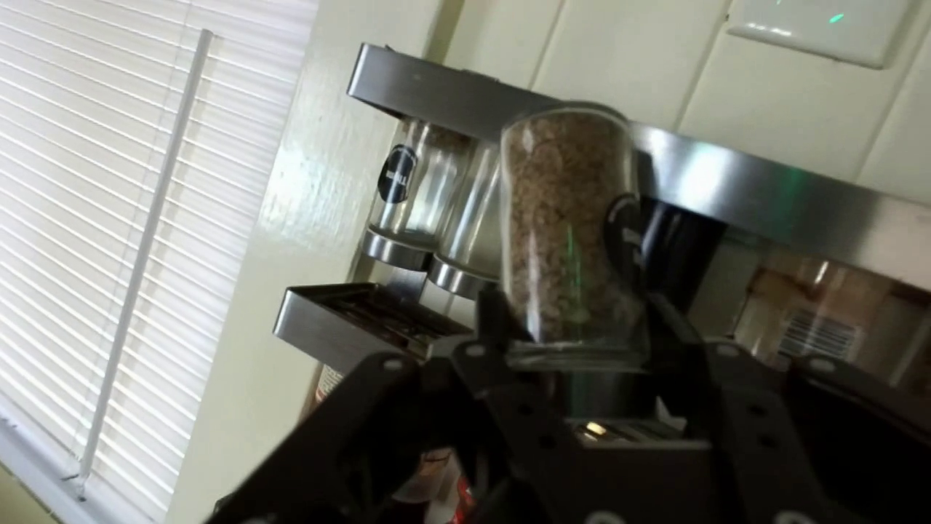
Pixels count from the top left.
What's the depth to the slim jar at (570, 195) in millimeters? 157
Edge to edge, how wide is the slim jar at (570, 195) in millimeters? 41
